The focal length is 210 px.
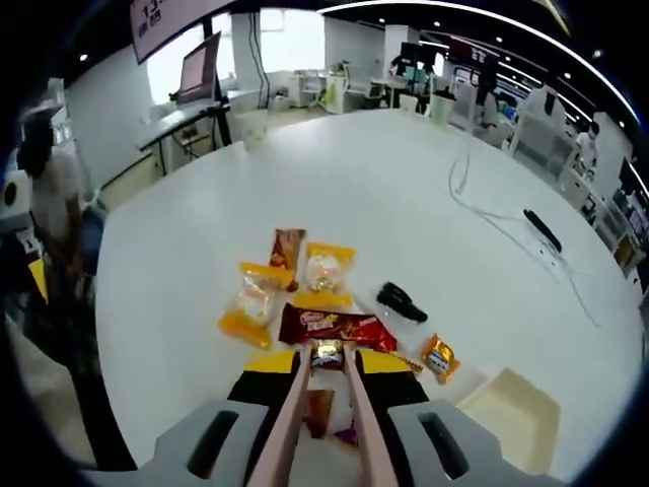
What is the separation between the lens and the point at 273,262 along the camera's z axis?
8.18 inches

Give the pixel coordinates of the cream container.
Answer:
(512, 416)

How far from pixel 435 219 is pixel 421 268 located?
0.316 ft

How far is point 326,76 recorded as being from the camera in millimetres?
2952

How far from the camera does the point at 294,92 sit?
3429mm

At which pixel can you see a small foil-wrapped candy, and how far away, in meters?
(327, 354), 0.115 meters

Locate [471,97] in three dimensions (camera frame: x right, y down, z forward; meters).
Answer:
(1.105, -1.188, 1.059)

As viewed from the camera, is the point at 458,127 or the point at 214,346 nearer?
the point at 214,346

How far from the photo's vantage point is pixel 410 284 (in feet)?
0.671

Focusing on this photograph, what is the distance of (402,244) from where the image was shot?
0.789 ft

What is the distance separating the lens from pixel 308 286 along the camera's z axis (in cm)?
18.8

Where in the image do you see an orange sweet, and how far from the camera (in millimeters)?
(439, 357), 145 millimeters

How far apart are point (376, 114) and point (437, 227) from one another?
0.631 m

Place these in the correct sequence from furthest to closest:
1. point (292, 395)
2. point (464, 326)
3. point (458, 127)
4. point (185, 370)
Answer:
1. point (458, 127)
2. point (464, 326)
3. point (185, 370)
4. point (292, 395)

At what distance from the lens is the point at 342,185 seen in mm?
319

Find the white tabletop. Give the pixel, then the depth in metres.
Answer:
(406, 183), 0.332 metres

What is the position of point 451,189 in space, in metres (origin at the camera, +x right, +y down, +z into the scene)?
(0.222, -0.111, 0.329)

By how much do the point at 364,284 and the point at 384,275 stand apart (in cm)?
2.5

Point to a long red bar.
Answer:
[338,327]

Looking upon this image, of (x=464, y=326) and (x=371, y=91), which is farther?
(x=371, y=91)

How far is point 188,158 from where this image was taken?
207.7 cm

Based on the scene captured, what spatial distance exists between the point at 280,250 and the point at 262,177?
0.187 meters
